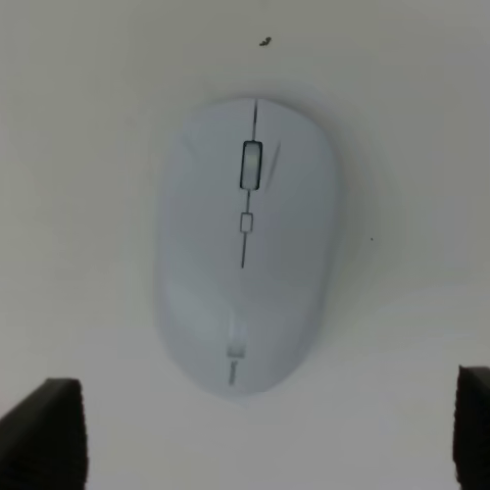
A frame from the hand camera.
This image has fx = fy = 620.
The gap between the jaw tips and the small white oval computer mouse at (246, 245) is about 10.9 centimeters.
